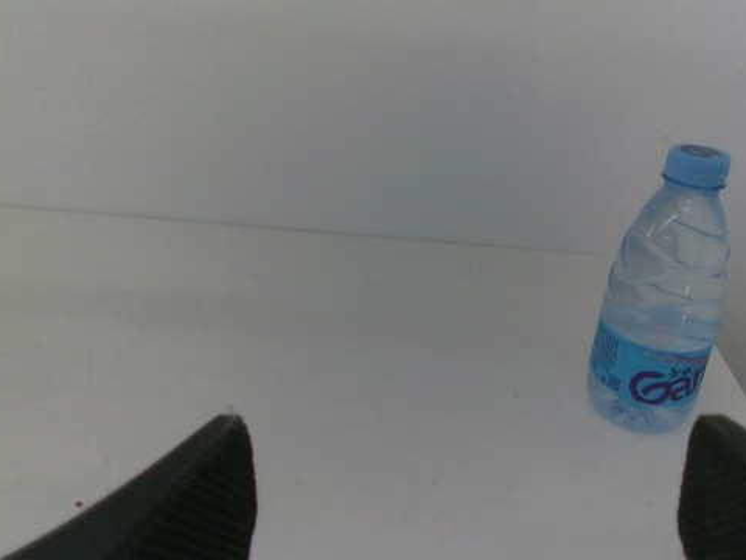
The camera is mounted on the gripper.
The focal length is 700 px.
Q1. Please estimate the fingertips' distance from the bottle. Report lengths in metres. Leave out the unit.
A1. 0.281

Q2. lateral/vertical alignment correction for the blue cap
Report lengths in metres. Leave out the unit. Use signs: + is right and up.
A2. (0.122, 0.006)

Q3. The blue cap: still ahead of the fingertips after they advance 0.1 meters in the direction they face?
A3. yes

